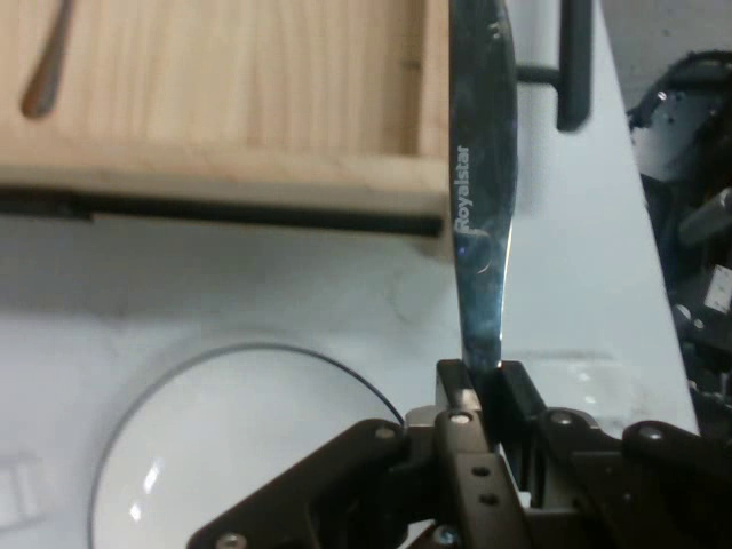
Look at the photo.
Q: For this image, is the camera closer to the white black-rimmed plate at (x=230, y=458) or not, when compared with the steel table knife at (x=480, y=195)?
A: No.
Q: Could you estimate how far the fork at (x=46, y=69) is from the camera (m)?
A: 0.432 meters.
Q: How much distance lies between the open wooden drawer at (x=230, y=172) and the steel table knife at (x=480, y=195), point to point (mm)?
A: 153 millimeters.
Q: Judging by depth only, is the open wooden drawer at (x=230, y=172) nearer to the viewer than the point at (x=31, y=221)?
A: Yes.
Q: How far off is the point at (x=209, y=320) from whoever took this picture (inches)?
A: 15.6 inches.
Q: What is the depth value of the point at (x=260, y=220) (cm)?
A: 35.1 centimeters.
